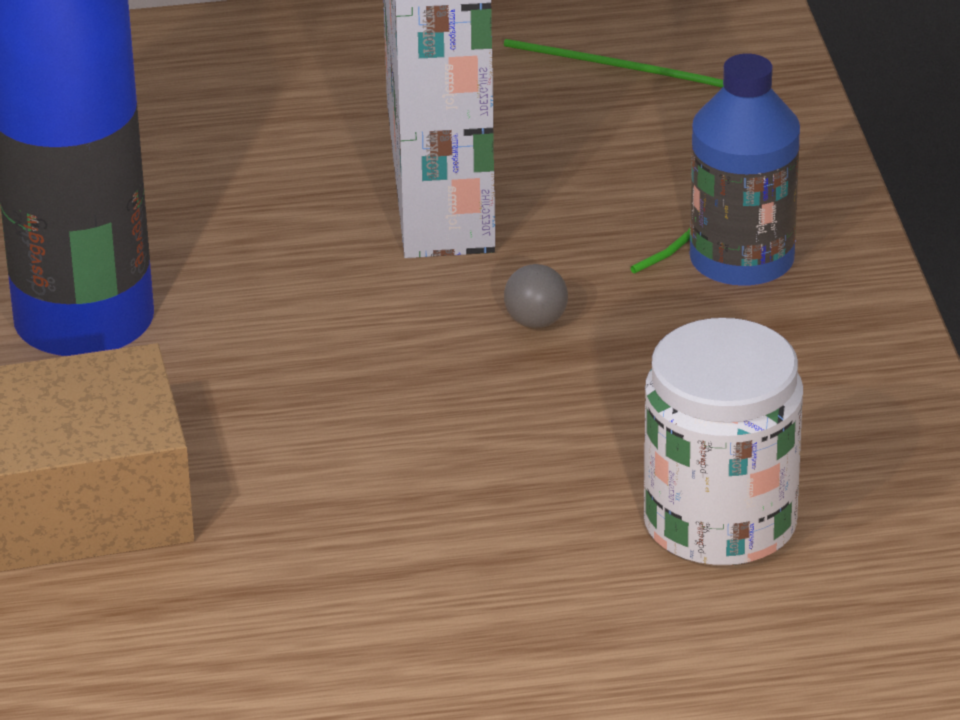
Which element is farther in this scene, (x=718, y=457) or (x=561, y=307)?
(x=561, y=307)

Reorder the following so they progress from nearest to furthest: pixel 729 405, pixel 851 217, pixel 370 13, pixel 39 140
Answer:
1. pixel 729 405
2. pixel 39 140
3. pixel 851 217
4. pixel 370 13

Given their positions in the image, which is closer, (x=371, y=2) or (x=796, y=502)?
(x=796, y=502)

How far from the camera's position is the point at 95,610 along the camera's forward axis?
2.141 meters

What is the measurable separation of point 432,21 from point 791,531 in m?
0.393

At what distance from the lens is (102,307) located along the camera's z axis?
231.6 centimetres

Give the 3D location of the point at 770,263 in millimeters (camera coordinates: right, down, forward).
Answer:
(182, -61, 2378)

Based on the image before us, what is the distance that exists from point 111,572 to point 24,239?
240 millimetres

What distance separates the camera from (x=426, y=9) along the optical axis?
2302mm

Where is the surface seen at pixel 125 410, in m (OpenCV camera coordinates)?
(-0.204, 0.029, 2.174)

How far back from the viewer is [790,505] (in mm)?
2157

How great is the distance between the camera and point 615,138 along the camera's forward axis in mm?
2519

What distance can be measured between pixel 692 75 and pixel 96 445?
1.989 ft

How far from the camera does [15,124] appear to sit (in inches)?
88.19

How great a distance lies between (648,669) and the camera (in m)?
2.094

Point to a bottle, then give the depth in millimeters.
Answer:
(744, 178), 2334 millimeters

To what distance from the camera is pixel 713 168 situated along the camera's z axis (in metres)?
2.339

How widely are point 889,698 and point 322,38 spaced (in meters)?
0.764
